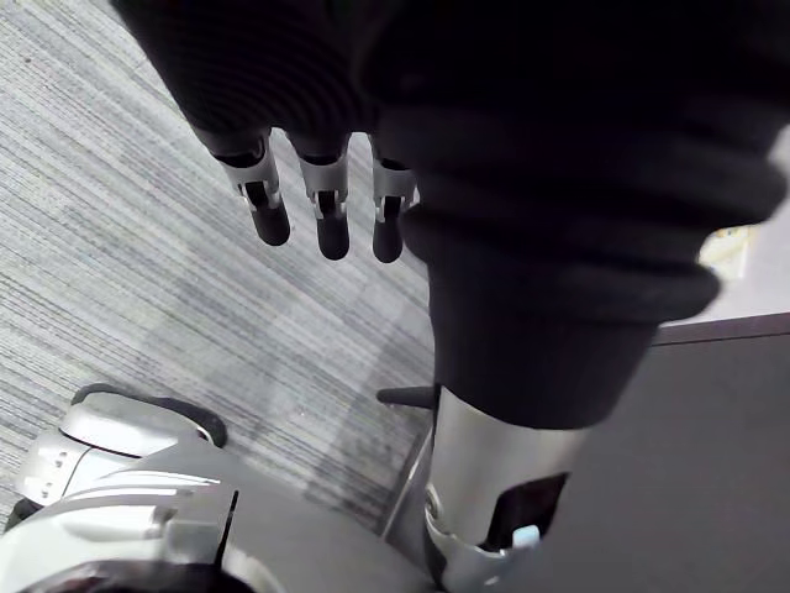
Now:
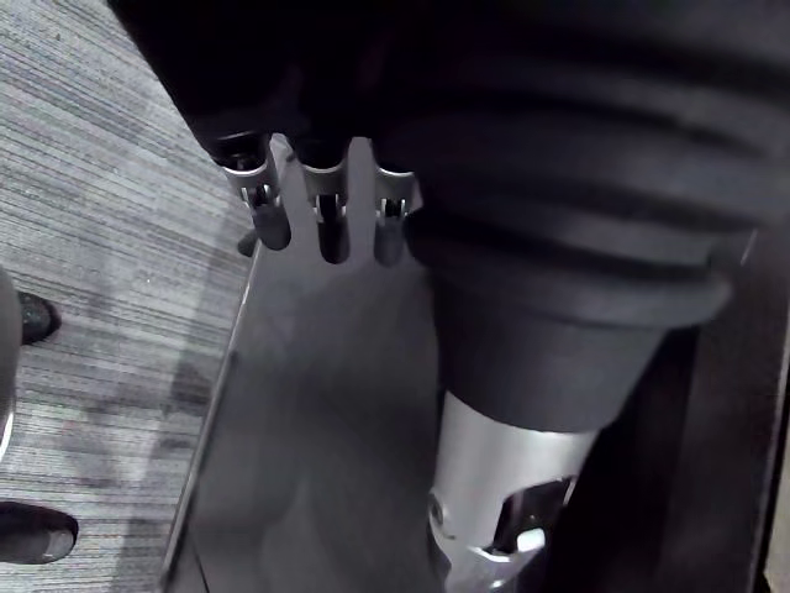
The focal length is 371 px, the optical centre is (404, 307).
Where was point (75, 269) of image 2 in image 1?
[253, 397]
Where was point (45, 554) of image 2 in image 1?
out of view
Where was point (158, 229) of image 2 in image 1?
[322, 373]
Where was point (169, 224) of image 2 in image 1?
[331, 368]
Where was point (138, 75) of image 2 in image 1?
hidden
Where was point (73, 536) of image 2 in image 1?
out of view
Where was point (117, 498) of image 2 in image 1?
out of view
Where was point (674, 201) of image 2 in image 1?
on the gripper
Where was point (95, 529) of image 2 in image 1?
out of view
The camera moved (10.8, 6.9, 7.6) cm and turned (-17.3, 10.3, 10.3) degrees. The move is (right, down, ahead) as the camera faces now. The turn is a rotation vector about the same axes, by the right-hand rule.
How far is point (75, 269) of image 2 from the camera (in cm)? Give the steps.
Same point in image 1: (253, 397)
Lens distortion: small
Without the rotation = (253, 397) rotated by (17.3, -10.3, -10.3) degrees = (186, 319)
Shift in x = 186 - 75 = 111 px
Pixels from centre = 186 - 404 = -218 px
Depth = (focal length × move right - pixels from centre × move ahead) / shift = (371 × 10.8 - (-218) × 7.6) / 111 = (4006.8 - (-1656.8)) / 111 = 5663.6 / 111 = 51.0 cm
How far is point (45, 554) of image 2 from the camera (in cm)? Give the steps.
Same point in image 1: out of view, so can't triangulate
Depth by eye ≈ 48.0 cm
